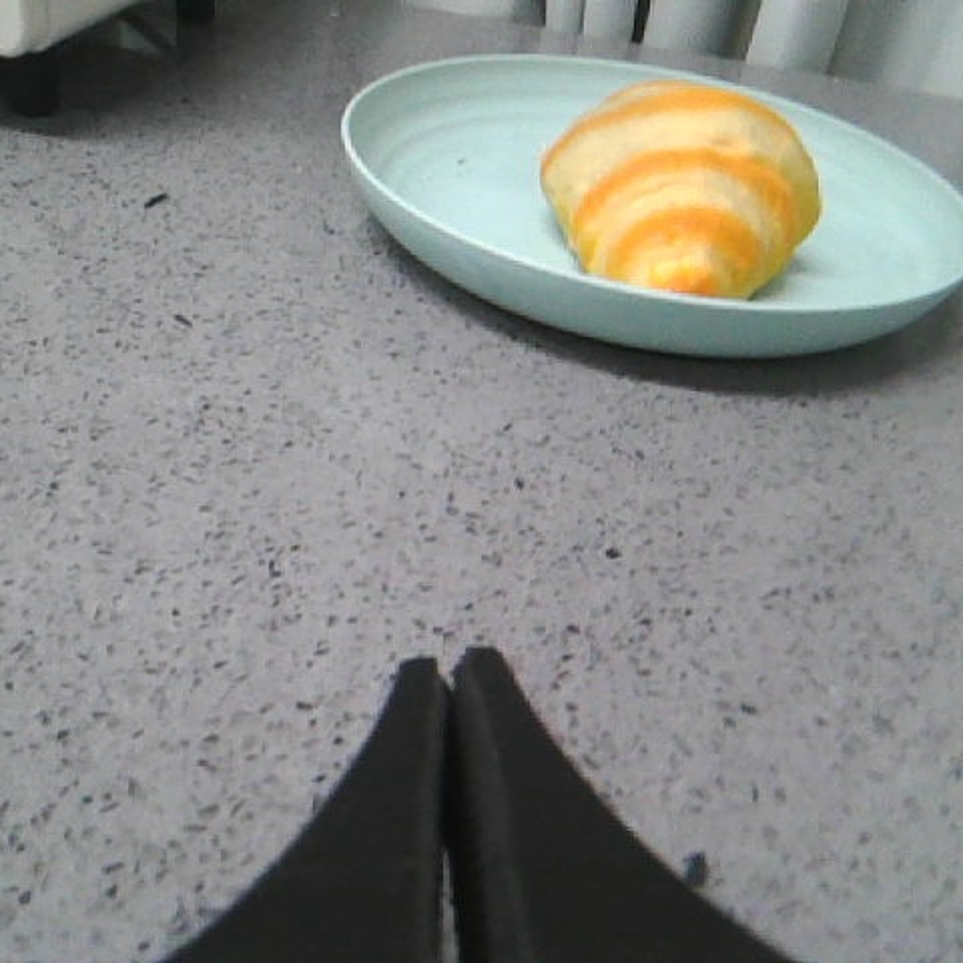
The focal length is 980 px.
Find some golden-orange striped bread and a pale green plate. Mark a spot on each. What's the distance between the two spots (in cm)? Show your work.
Golden-orange striped bread: pixel (683, 189), depth ~ 27.1 cm
Pale green plate: pixel (450, 173), depth ~ 35.3 cm
Gap across the image ~ 7.1 cm
Depth gap = 35.3 - 27.1 = 8.2 cm
Straight-line distance = sqrt(gap across the image**2 + depth gap**2) = sqrt(7.1**2 + 8.2**2) = 10.8 cm
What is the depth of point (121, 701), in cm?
16.1
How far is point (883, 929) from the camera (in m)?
0.147
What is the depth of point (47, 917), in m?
0.133
